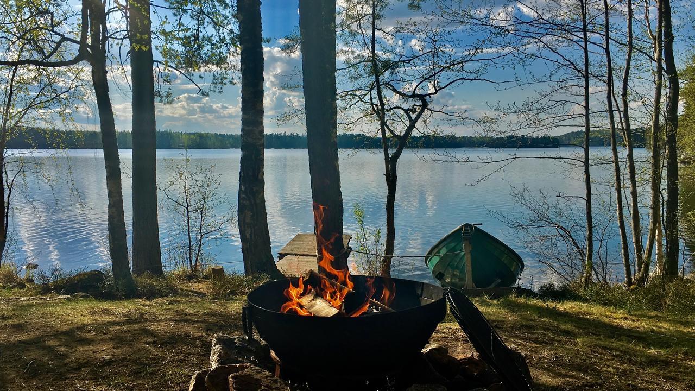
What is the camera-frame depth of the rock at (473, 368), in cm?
309.2
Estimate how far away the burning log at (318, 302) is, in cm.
305.7
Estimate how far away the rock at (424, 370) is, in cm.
298.6
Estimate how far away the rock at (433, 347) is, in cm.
326.0
